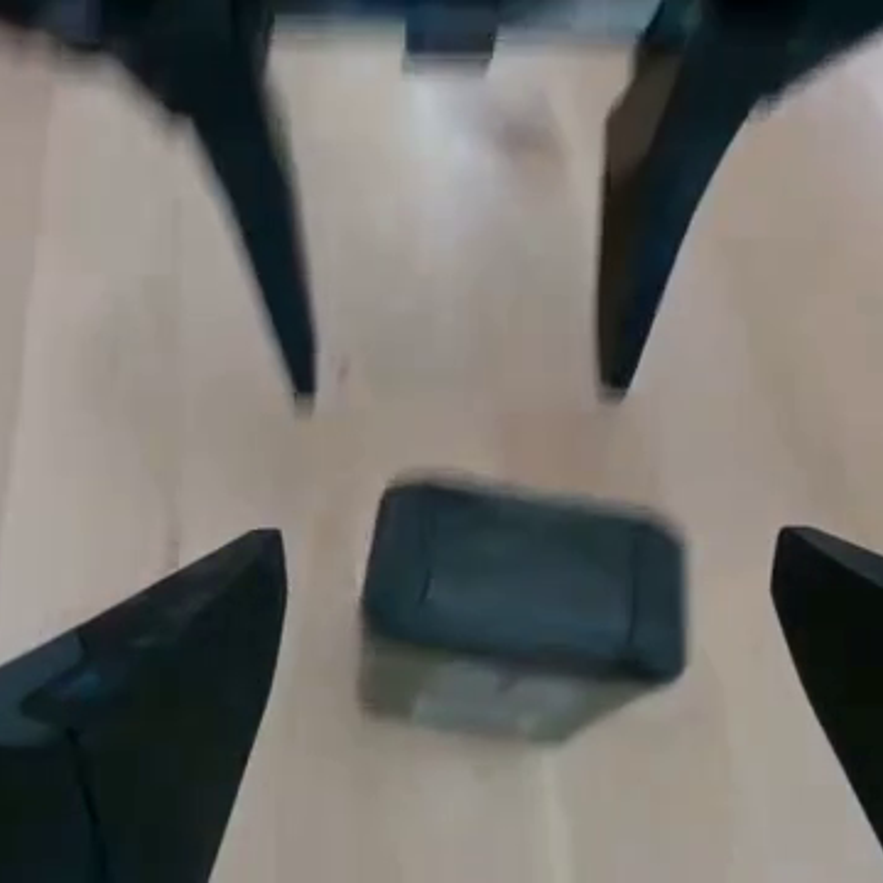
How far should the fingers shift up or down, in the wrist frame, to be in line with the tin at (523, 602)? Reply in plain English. About 1.8 cm down.
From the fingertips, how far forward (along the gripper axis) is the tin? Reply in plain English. 2.3 cm in the pointing direction.
